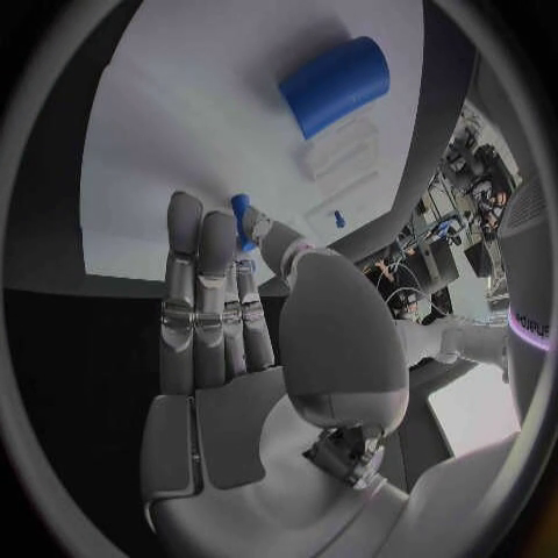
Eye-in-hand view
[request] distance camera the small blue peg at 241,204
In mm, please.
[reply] Approximately 122 mm.
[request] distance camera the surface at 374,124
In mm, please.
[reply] Approximately 99 mm.
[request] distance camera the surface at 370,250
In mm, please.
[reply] Approximately 539 mm.
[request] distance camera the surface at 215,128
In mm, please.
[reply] Approximately 78 mm.
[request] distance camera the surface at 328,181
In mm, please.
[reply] Approximately 156 mm.
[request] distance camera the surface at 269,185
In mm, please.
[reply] Approximately 138 mm.
